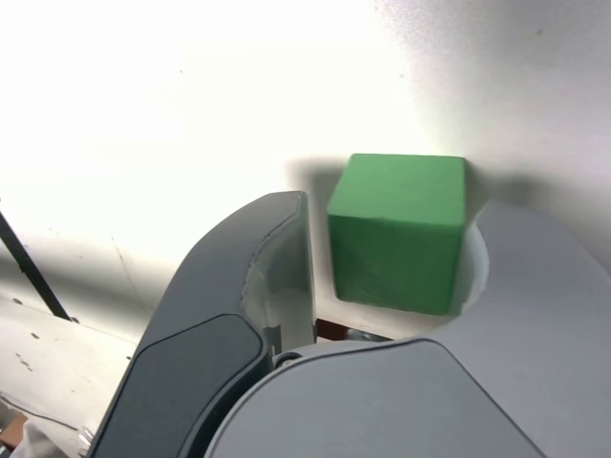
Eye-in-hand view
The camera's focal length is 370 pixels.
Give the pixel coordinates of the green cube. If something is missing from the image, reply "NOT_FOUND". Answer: x=396, y=239
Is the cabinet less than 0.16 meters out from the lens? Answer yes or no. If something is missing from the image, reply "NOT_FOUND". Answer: NOT_FOUND
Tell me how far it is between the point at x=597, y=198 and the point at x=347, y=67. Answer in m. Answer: 0.096 meters
